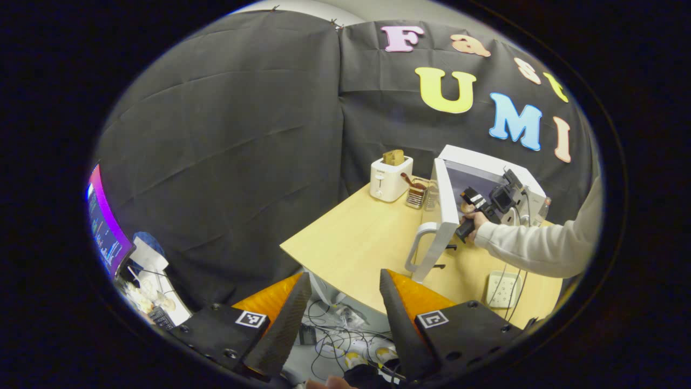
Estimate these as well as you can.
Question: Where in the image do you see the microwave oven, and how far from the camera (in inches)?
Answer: (x=486, y=172), 16.7 inches

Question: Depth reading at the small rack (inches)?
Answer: About 26.6 inches.

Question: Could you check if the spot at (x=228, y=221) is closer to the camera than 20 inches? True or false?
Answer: False.

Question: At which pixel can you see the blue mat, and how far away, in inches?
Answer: No blue mat visible.

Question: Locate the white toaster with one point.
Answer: (x=390, y=179)

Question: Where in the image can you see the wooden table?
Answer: (x=356, y=249)

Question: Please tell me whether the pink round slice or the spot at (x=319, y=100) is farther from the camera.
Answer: Not visible.

